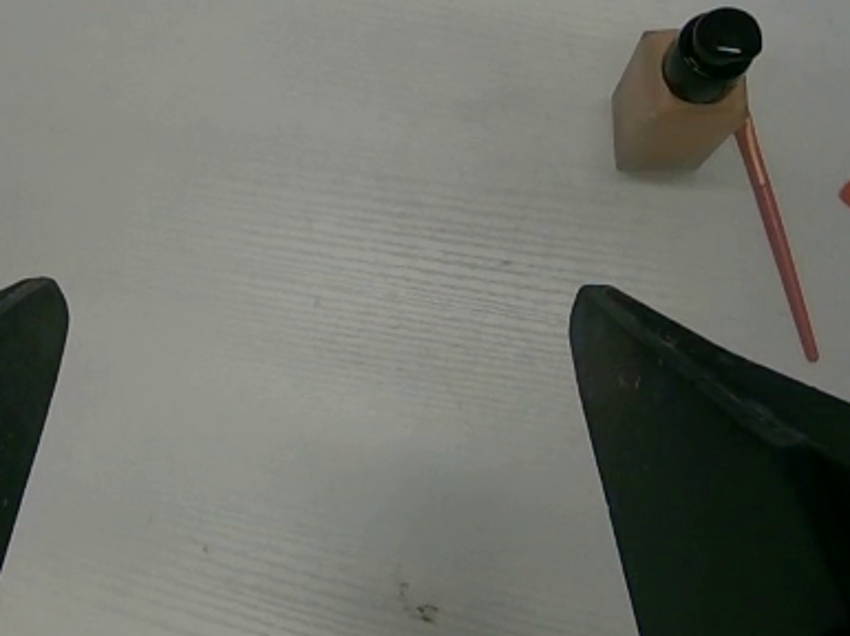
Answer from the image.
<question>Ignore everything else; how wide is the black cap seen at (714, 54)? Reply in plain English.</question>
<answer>It measures about 0.030 m.</answer>
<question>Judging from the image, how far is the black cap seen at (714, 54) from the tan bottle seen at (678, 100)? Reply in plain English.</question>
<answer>0.026 m or so.</answer>
